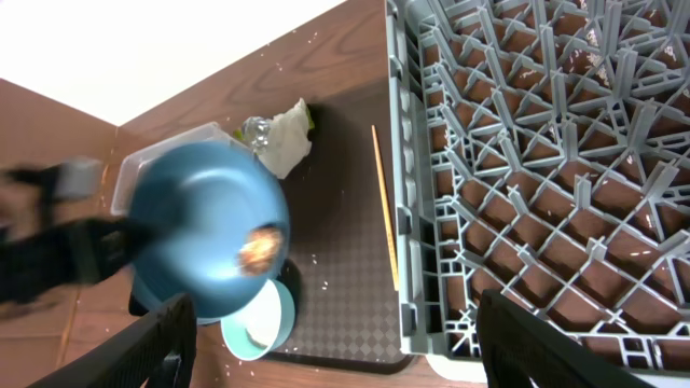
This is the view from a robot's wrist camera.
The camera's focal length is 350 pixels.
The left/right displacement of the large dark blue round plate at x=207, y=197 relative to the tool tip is 16.6 cm to the left.
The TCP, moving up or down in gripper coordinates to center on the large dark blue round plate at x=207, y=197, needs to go 11.2 cm down.
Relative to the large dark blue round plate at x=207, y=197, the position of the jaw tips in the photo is lower.
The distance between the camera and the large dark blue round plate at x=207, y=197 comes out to 42.7 cm.
